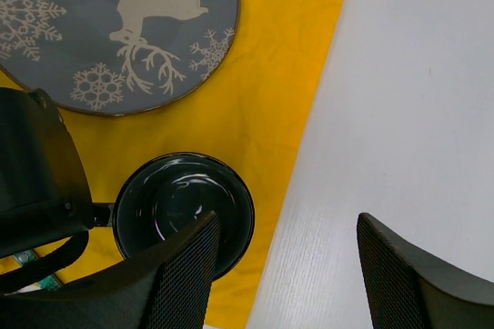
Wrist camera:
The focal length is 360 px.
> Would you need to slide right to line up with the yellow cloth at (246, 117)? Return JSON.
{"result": false}
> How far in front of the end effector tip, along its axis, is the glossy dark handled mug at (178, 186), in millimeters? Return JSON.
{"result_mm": 102}
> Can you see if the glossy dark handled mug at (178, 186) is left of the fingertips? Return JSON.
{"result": true}
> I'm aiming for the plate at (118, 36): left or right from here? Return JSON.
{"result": "left"}
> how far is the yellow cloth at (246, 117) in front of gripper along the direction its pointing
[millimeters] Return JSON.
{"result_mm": 168}
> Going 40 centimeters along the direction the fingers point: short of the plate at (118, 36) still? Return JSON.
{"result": false}
